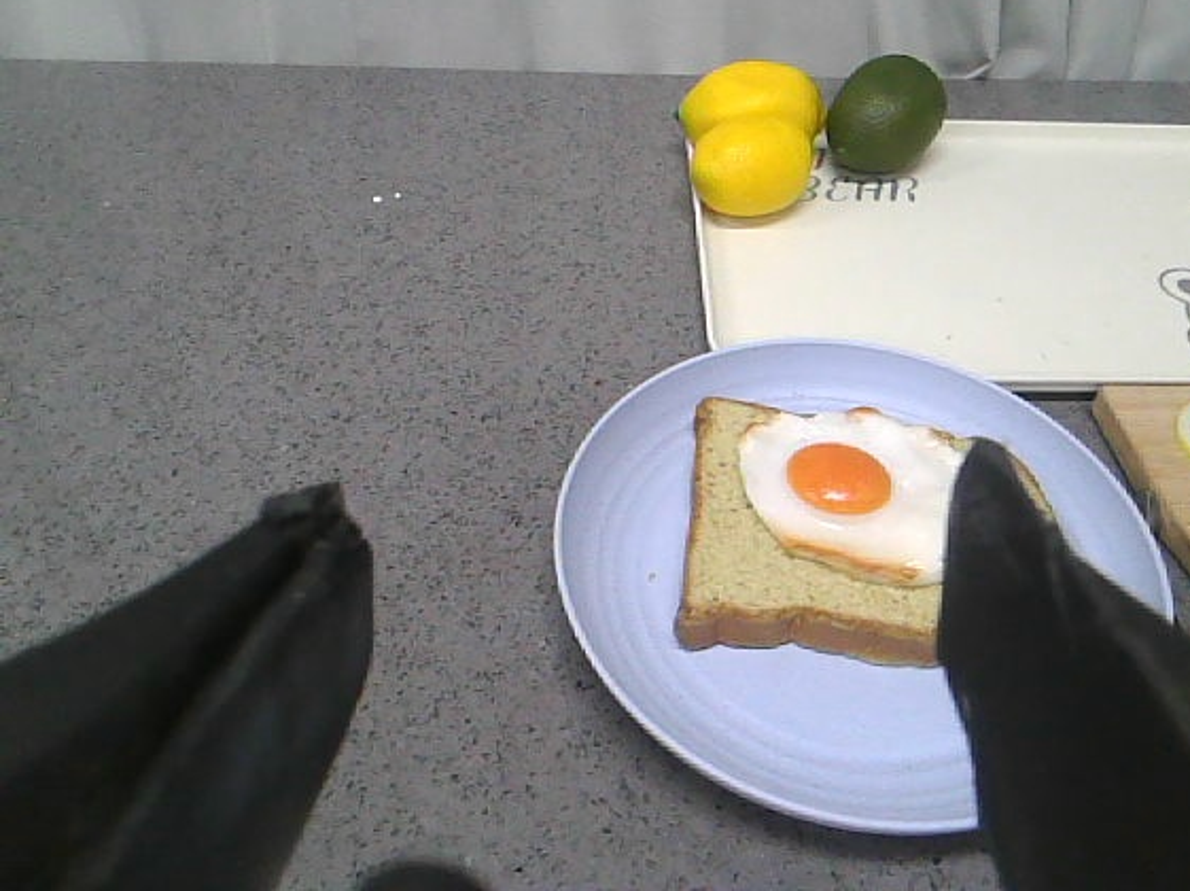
Prompt: To get the plate near [845, 743] out of the picture by the shortest sideways route, do I slide it left or right?
Response: right

Prompt: In a top-bottom mirrored copy of this photo, which side shows the plate near [845, 743], right or left?
Response: right

Prompt: Moving sideways at a steady speed, the green fruit near [887, 111] would exit the picture quickest by heading which way, left or right?
Response: right

